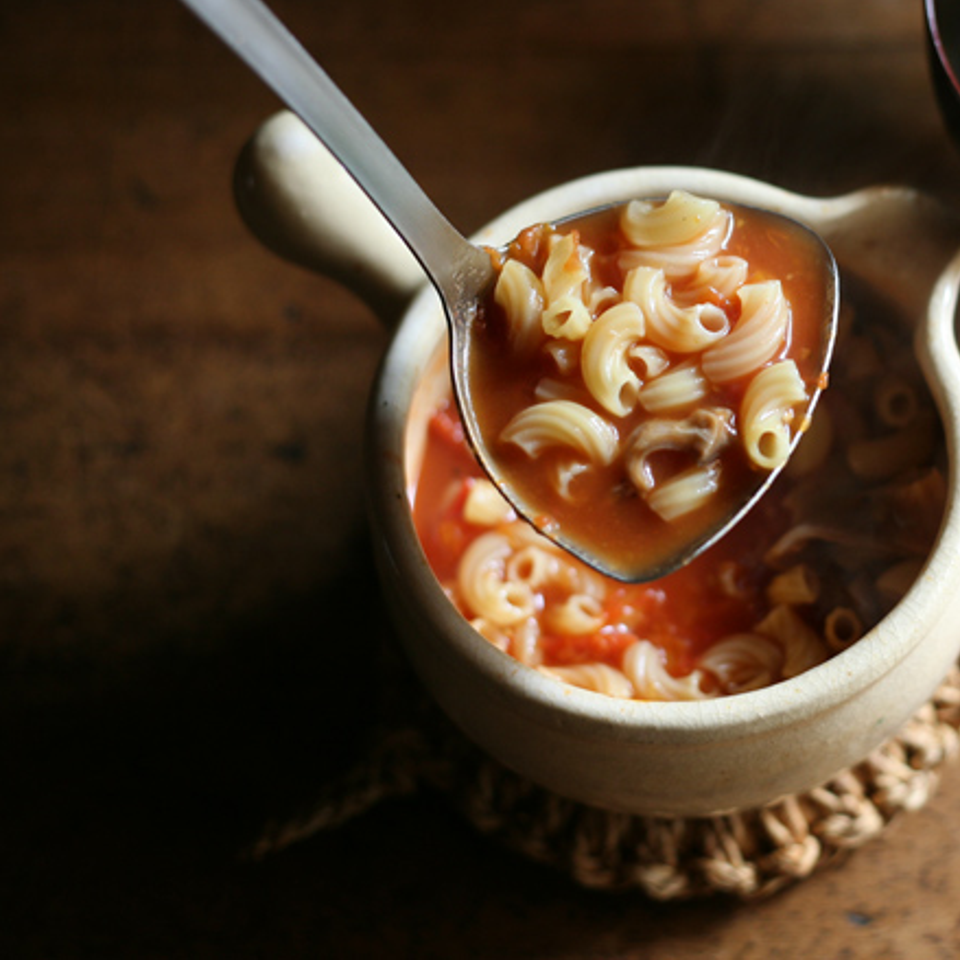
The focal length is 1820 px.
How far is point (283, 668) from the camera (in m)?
0.511
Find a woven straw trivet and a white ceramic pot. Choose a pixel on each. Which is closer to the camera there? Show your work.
Woven straw trivet: pixel (685, 840), depth ≈ 47.9 cm
White ceramic pot: pixel (565, 711), depth ≈ 39.9 cm
Compare the depths: 39.9 < 47.9
Closer: white ceramic pot
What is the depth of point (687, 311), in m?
0.432
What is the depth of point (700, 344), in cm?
43.1
